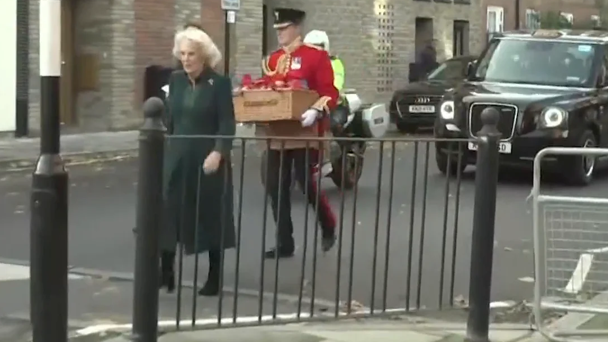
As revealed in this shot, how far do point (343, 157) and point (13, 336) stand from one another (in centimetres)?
206

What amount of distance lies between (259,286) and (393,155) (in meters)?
1.14

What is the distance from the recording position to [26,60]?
2189 centimetres

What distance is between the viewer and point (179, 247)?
683 cm

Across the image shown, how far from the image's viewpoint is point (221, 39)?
26363 mm

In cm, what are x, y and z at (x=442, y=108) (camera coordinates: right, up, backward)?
(174, 78, -1611)

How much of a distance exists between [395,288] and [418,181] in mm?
859

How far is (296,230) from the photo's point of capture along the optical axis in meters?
10.6

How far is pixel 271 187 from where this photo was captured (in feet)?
25.7

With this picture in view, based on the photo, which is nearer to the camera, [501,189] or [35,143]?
[501,189]

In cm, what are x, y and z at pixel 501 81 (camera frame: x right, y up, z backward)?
(257, 117, -1674)

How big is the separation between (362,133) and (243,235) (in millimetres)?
7699

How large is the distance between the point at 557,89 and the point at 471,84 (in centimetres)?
113

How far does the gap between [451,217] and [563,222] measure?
2.46 m

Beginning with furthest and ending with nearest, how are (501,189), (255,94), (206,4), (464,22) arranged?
(464,22) → (206,4) → (501,189) → (255,94)

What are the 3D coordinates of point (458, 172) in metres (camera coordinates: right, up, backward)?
(0.88, -0.01, -7.36)

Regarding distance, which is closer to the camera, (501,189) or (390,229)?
(390,229)

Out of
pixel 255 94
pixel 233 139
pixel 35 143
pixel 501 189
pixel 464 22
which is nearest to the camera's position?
pixel 233 139

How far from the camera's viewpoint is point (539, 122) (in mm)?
15366

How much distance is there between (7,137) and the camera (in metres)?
21.5

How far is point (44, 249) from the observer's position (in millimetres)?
5223

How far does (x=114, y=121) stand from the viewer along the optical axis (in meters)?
23.8

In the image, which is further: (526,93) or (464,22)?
(464,22)
